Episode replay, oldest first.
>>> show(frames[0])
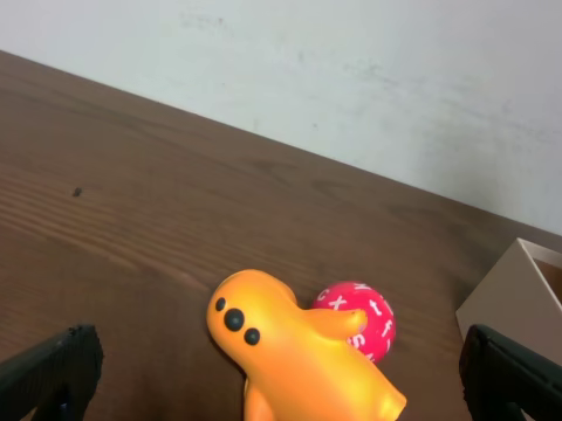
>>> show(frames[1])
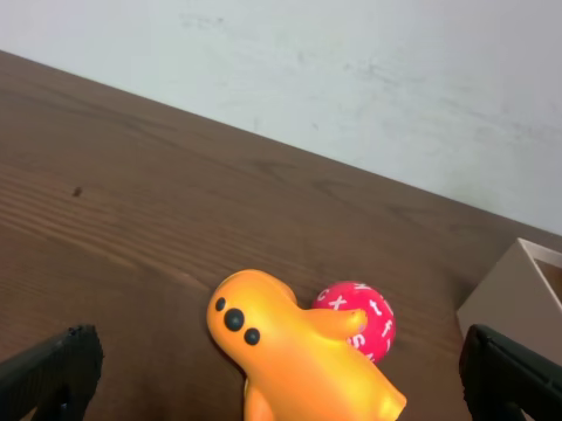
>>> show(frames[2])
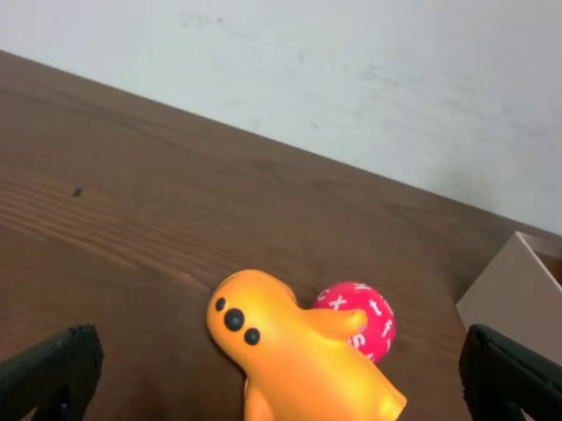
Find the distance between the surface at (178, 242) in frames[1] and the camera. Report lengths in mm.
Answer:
350 mm
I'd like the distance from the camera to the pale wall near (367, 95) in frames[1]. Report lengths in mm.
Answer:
555 mm
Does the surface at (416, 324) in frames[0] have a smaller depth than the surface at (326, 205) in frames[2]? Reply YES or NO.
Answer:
YES
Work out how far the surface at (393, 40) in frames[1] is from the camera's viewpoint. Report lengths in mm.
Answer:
512 mm
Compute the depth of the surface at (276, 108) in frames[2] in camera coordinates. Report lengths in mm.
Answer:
577 mm
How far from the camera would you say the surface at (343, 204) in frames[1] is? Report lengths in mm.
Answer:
506 mm
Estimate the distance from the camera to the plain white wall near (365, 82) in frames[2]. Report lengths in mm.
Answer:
545 mm
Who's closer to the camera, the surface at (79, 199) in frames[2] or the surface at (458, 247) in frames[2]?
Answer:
the surface at (79, 199) in frames[2]
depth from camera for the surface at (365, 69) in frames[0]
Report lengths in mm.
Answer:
535 mm
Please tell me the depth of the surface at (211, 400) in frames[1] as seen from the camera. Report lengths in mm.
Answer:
240 mm
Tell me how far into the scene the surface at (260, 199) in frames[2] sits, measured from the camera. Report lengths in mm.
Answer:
452 mm
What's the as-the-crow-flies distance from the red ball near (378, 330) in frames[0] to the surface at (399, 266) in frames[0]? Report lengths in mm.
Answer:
175 mm
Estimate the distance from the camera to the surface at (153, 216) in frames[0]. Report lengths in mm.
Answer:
369 mm
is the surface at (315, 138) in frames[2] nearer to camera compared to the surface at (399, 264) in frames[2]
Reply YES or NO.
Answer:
NO
